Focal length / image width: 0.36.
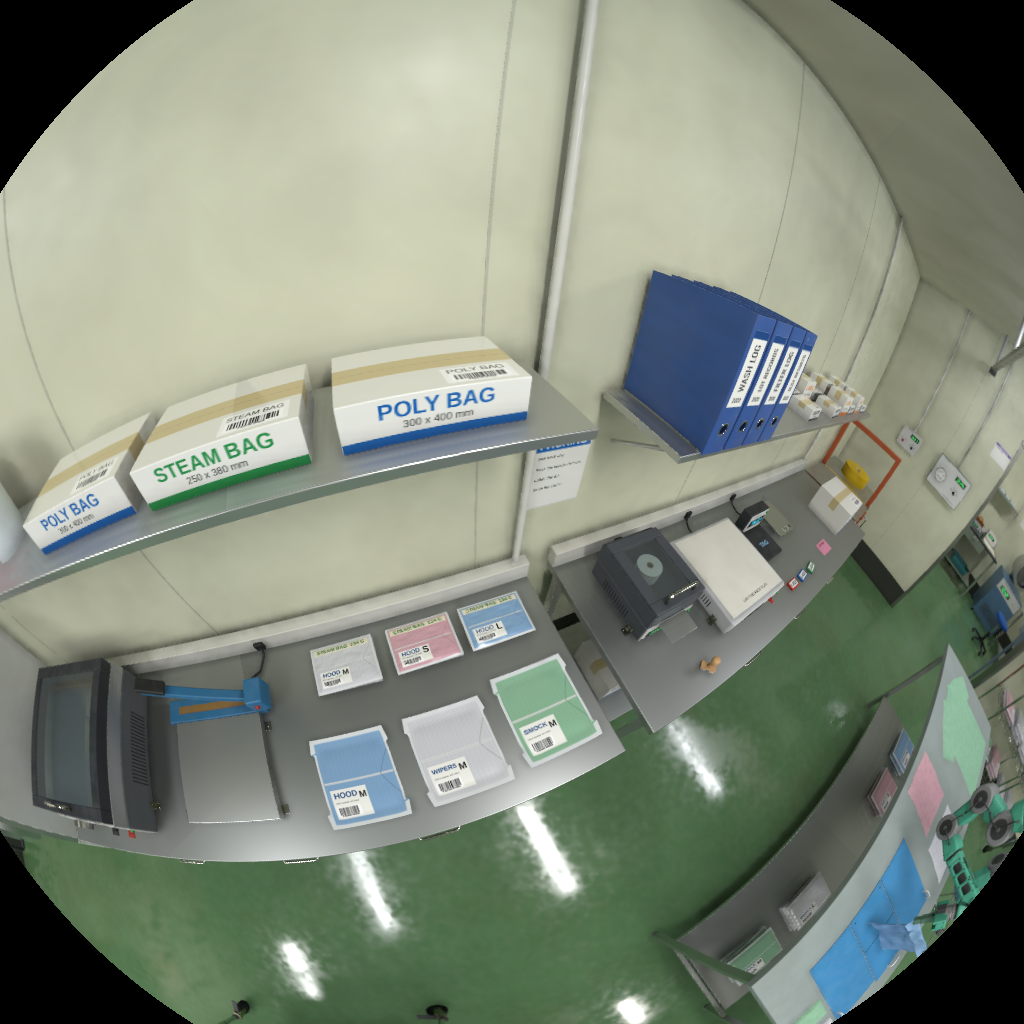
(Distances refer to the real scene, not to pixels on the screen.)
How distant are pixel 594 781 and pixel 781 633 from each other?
67.31 inches

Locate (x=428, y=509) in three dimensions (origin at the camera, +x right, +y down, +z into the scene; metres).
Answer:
(-0.209, -0.006, 0.895)

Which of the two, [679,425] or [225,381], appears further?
[679,425]

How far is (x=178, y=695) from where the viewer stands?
594mm

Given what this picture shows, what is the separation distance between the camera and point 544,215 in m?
0.496

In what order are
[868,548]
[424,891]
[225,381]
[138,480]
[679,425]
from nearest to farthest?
[138,480] < [225,381] < [679,425] < [424,891] < [868,548]

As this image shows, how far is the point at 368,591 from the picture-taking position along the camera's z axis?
1.018 meters

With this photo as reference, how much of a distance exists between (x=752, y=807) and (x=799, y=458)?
222.6 cm

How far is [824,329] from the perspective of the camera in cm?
106.5

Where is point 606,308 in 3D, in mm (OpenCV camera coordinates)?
(206, -443, 688)

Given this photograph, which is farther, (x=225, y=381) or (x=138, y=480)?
(x=225, y=381)

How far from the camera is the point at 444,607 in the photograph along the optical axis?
3.651ft

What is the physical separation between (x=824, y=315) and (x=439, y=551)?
1.843m

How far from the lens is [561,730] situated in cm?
86.4

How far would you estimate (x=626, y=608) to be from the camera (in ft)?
3.540

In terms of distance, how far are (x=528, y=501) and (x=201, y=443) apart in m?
0.828

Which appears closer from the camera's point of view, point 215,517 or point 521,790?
point 215,517

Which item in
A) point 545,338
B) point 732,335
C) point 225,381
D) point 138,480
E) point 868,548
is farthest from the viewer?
point 868,548

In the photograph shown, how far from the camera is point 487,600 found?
1115mm

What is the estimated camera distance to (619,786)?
1.374 m

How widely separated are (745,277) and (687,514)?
3.232ft

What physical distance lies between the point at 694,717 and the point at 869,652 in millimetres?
2010

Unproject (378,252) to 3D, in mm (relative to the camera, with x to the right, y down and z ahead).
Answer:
(-212, -411, 447)
